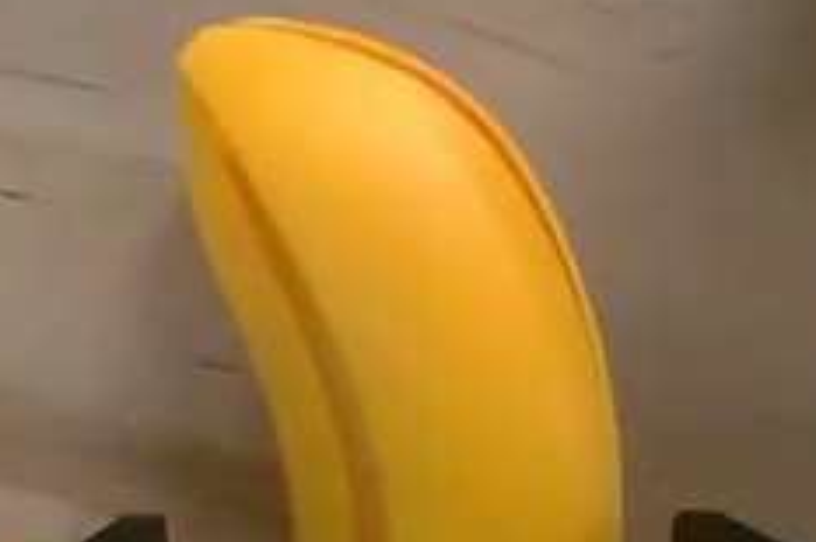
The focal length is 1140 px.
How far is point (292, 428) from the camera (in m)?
0.12
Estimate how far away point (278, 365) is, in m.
0.12
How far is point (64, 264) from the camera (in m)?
0.14
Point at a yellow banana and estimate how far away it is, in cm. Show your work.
Pixel: (418, 449)
Opposite edges: (281, 463), (619, 433)
Apparent size = sqrt((619 - 281)^2 + (463 - 433)^2) = 339 px
Actual size: about 3.4 cm
Depth = focal length * actual size / apparent size = 1140 * 3.4 / 339 = 11.4 cm
